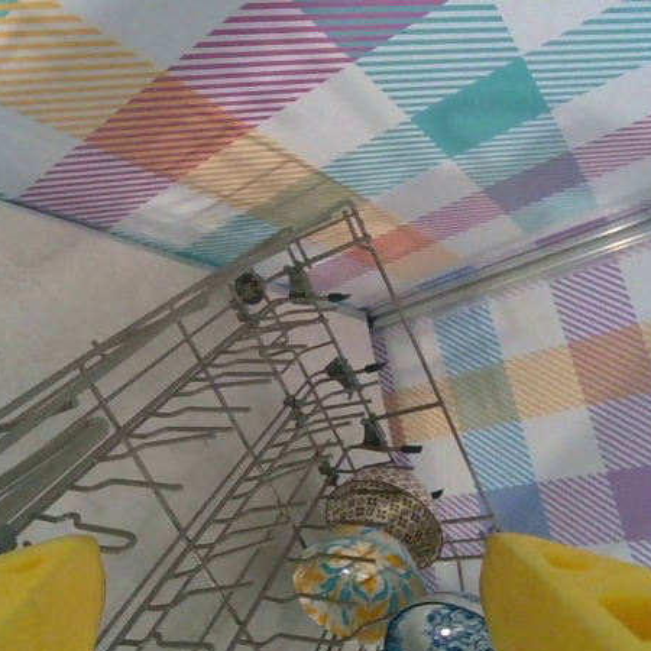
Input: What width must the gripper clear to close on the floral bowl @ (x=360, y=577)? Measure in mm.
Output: 97 millimeters
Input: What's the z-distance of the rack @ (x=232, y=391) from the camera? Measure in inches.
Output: 22.3 inches
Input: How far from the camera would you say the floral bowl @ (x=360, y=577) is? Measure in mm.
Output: 463 millimeters
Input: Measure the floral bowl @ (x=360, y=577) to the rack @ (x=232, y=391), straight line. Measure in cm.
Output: 21.2 centimeters
